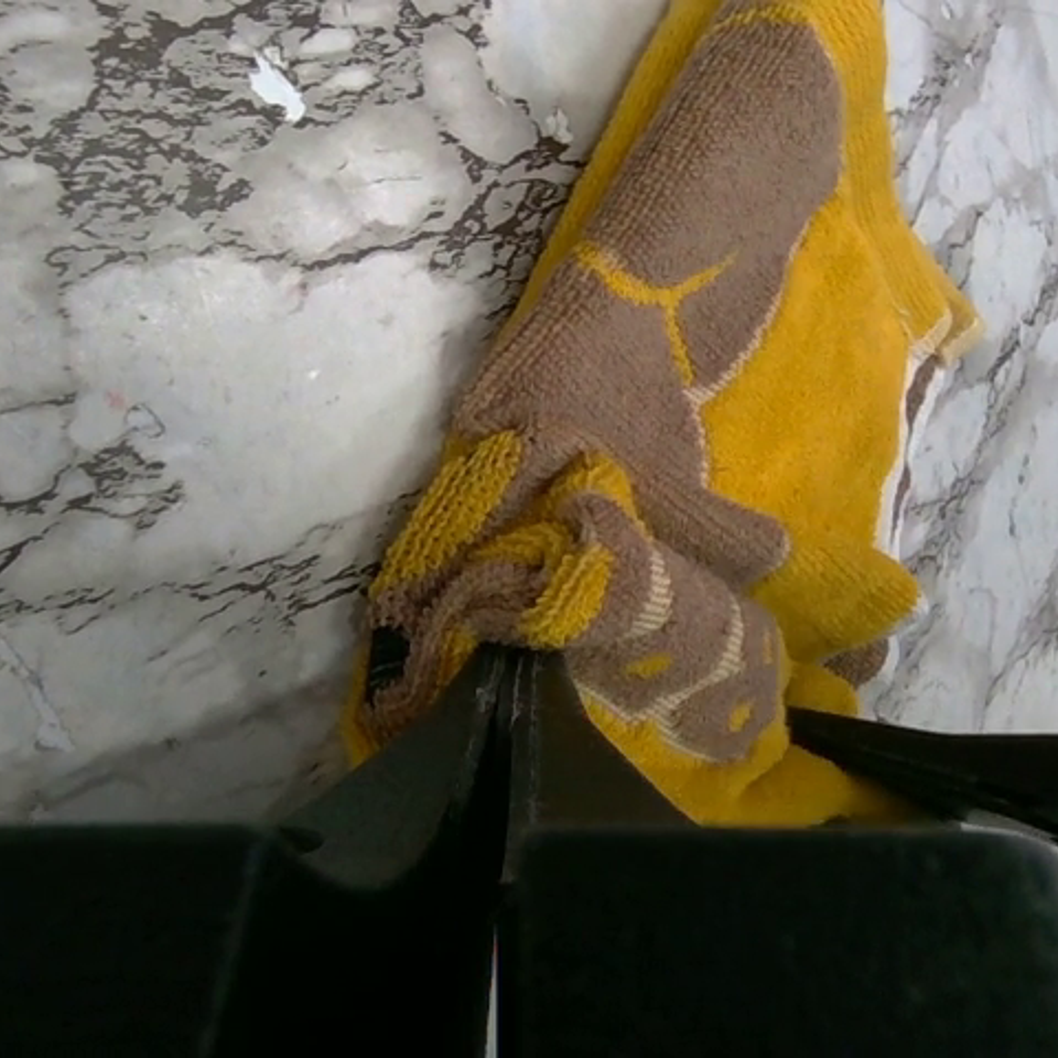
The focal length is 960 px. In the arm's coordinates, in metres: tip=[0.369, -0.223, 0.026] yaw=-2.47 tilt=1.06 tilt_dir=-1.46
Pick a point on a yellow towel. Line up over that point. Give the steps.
Yellow towel: pixel (770, 270)
Going straight down, the gripper lands at: (450, 649)
Offset right in the picture ≈ 0.063 m
Offset up in the picture ≈ 0.068 m
Picture right, in the arm's axes = (cos(yaw), sin(yaw)) = (cos(-2.47), sin(-2.47)) = (-0.783, -0.622)
Picture up, in the arm's axes = (-sin(yaw), cos(yaw)) = (0.622, -0.783)
Move = offset right × picture right + offset up × picture up = 0.063 × (-0.783, -0.622) + 0.068 × (0.622, -0.783) = (-0.007, -0.092) m
New position = tip + move = (0.369, -0.223) + (-0.007, -0.092) = (0.362, -0.315) m
Length of the move = √((-0.007)² + (-0.092)²) = 0.092 m
Already lined up (within 0.02 m)? 0.092 ≥ 0.02, so no
